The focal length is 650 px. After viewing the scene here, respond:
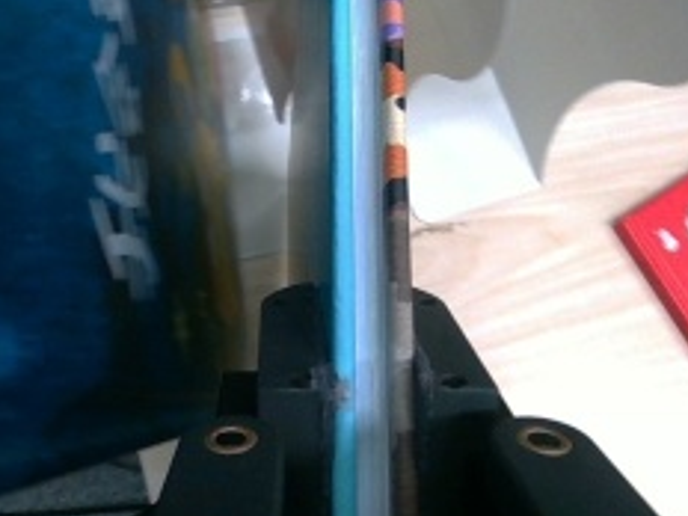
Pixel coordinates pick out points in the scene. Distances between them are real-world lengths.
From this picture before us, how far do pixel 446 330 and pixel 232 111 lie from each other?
30.0 cm

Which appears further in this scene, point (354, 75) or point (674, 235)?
point (674, 235)

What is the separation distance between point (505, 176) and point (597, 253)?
7.4 cm

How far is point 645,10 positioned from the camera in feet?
0.996

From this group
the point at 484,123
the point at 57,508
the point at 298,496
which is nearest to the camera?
the point at 298,496

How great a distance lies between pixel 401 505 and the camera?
75 millimetres

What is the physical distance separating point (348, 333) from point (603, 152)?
15.27 inches

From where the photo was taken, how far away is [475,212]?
393mm

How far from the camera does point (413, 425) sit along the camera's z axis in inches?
3.14

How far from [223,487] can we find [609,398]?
0.367 meters

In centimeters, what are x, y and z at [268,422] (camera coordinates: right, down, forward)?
(-0.9, 2.0, 7.8)

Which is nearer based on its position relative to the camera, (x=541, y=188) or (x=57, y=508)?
(x=541, y=188)

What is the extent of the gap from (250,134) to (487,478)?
1.043ft

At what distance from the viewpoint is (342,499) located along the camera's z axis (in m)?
0.075

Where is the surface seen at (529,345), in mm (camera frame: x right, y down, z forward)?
(106, 51, 381)

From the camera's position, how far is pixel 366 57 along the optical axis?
0.092m

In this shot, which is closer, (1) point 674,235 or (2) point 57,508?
(1) point 674,235

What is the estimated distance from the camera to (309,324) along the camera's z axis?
0.096 meters

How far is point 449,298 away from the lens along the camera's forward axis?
0.376 m

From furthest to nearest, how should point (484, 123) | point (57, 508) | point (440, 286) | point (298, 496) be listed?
1. point (57, 508)
2. point (484, 123)
3. point (440, 286)
4. point (298, 496)

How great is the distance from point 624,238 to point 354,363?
37.1 cm

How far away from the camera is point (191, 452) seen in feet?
0.224

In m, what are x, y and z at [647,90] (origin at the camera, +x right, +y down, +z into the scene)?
(0.198, -0.110, 0.446)
